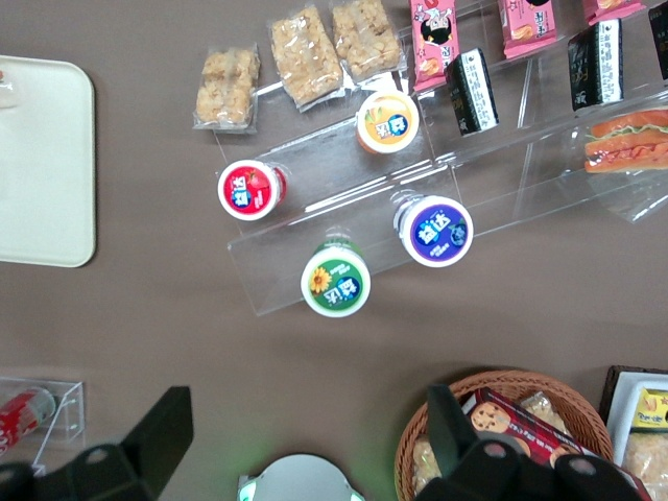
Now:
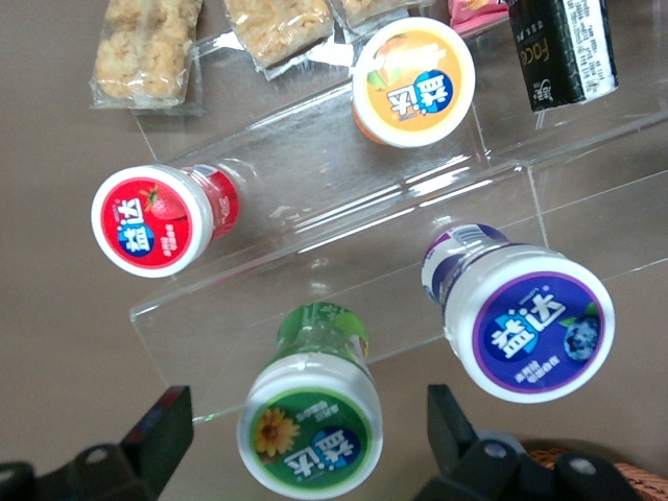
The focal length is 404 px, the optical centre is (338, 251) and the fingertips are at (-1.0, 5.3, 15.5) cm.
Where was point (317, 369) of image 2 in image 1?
[340, 250]
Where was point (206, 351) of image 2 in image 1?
[269, 267]
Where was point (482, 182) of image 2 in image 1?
[426, 172]
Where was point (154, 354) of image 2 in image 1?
[240, 268]
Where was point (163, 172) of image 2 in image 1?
[257, 163]
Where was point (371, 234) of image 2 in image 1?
[367, 200]
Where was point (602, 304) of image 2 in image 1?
[466, 220]
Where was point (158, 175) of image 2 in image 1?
[255, 165]
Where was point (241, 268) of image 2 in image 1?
[292, 219]
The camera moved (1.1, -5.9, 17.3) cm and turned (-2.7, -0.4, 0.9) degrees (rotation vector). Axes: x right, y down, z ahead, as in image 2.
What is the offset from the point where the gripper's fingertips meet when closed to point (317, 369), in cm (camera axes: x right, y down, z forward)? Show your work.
Match in image 1: (340, 250)
Lens distortion: small
With the camera's turn undone = (340, 250) rotated by (2.7, 0.4, -0.9) degrees = (343, 231)
Disparity in y = 231 - 369 = -138 px
Pixels from centre = 231 - 251 = -20 px
Depth = (focal length × move down - pixels from centre × move ahead) / disparity = (404 × (-5.9) - (-20) × 17.3) / (-138) = (-2383.6 - (-346)) / (-138) = -2037.6 / (-138) = 14.8 cm
Right of the camera = (x - centre x) × depth / focal length = (317 - 338) × 14.8 / 404 = -0.8 cm
Down from the camera = (y - centre y) × depth / focal length = (369 - 251) × 14.8 / 404 = 4.3 cm
From the fingertips = (right, down, depth) - fingertips = (-0.8, 4.3, 14.8) - (-1.0, 5.3, 15.5) = (0.2, -1.0, -0.7) cm
Between the fingers? maybe
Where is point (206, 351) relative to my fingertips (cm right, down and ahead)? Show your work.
Match in image 1: (269, 267)
Lens distortion: small
With the camera's turn undone = (269, 267) rotated by (2.7, 0.4, -0.9) degrees = (272, 249)
Disparity in y = 249 - 351 = -102 px
Pixels from centre = 249 - 251 = -2 px
Depth = (focal length × move down - pixels from centre × move ahead) / disparity = (404 × (-5.9) - (-2) × 17.3) / (-102) = (-2383.6 - (-34.6)) / (-102) = -2349 / (-102) = 23.0 cm
Right of the camera = (x - centre x) × depth / focal length = (206 - 338) × 23.0 / 404 = -7.5 cm
Down from the camera = (y - centre y) × depth / focal length = (351 - 251) × 23.0 / 404 = 5.7 cm
From the fingertips = (right, down, depth) - fingertips = (-7.5, 5.7, 23.0) - (-1.0, 5.3, 15.5) = (-6.5, 0.4, 7.5) cm
Between the fingers? no
